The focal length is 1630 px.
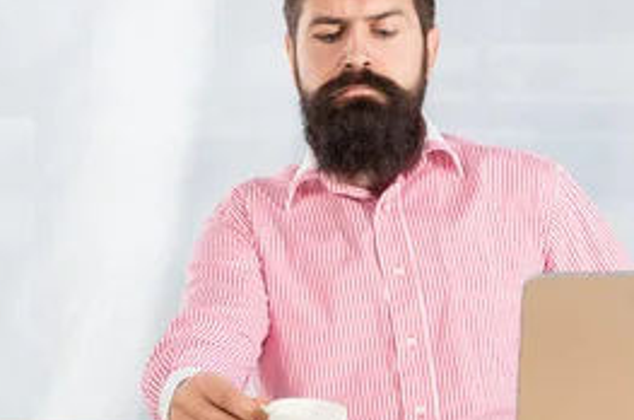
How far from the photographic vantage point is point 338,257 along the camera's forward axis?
242cm

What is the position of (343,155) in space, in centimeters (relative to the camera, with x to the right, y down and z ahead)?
(4, -8, 241)

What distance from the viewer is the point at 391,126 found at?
96.2 inches

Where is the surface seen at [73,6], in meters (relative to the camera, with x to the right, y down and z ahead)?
(-0.49, -0.41, 3.33)

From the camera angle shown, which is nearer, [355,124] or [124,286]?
[355,124]

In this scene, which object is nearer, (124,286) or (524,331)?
(524,331)

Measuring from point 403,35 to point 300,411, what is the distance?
0.88 metres

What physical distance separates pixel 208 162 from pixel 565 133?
0.73 m

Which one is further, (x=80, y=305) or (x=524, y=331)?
(x=80, y=305)

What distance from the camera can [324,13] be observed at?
2.48 meters

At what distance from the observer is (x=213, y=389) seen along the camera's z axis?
1.89m

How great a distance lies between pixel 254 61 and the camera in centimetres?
330

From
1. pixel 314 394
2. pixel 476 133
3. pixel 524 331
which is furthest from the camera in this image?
pixel 476 133

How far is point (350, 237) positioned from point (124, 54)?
107 cm

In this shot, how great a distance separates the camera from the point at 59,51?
3353 mm

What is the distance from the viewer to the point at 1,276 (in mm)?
3447

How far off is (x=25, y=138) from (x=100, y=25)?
0.94 ft

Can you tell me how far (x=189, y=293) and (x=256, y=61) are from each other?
100 cm

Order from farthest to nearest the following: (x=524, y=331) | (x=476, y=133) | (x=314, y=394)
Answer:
(x=476, y=133), (x=314, y=394), (x=524, y=331)

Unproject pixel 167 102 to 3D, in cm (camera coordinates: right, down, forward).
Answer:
(-30, -22, 334)

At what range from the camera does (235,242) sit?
95.9 inches

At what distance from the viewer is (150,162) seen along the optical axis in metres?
3.36

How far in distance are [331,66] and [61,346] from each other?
120 centimetres
